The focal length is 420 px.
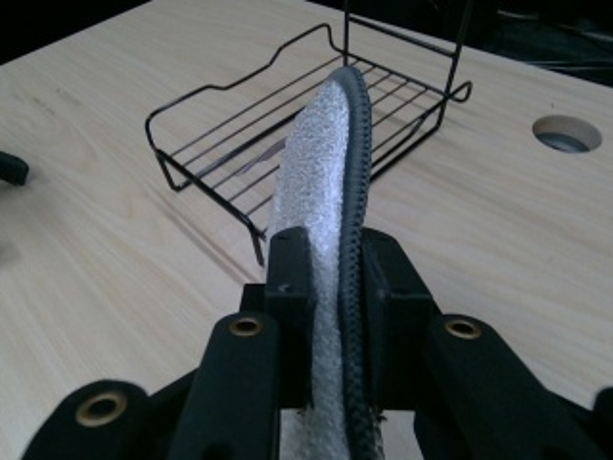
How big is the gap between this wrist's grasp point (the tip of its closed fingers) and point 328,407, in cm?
4.2

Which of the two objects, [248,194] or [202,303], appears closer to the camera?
[202,303]

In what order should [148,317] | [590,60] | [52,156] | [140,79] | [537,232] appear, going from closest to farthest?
[148,317], [537,232], [52,156], [140,79], [590,60]

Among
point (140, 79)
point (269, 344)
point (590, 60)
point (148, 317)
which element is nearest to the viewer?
point (269, 344)

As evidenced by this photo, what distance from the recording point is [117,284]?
26.7 cm

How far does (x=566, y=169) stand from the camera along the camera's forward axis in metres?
0.311

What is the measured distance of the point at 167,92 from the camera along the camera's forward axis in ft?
1.347

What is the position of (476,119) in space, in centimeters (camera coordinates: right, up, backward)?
(14.2, 9.2, -35.4)

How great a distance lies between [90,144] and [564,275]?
0.379 m

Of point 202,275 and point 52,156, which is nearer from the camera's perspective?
point 202,275

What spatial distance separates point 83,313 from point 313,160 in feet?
0.673

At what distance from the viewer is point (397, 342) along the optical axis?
0.075 meters

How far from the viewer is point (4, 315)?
0.842ft

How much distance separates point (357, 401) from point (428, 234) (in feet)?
0.698

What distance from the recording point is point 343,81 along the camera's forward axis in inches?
5.14

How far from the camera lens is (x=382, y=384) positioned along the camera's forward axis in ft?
0.255

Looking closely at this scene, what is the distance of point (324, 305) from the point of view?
8.9cm

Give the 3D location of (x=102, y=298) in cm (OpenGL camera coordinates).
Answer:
(-13.1, -4.4, -26.1)

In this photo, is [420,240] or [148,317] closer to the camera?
[148,317]

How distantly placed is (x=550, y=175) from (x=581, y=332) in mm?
126

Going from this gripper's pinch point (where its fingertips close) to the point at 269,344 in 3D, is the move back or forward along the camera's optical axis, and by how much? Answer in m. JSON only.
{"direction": "back", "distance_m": 0.047}

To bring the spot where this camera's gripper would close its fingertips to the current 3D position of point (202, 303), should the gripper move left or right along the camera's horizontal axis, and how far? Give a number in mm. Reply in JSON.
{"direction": "left", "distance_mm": 69}

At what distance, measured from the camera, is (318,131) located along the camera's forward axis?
5.16 inches

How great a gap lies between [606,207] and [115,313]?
1.070ft

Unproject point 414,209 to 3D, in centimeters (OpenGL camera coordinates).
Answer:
(7.5, 1.4, -29.3)

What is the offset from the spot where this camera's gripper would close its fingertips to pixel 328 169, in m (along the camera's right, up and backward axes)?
(0.002, 0.023, -0.001)

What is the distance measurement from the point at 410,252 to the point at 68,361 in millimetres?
217
